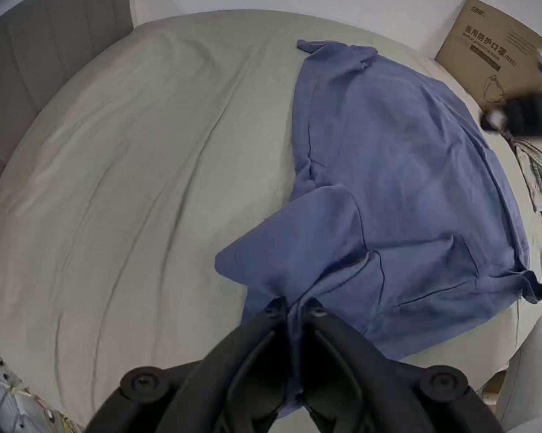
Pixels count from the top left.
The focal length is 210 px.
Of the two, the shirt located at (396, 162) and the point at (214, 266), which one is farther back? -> shirt located at (396, 162)
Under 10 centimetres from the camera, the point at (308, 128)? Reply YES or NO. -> NO
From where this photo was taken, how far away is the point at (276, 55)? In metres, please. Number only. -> 0.312
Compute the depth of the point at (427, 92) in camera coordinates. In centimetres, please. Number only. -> 32.0
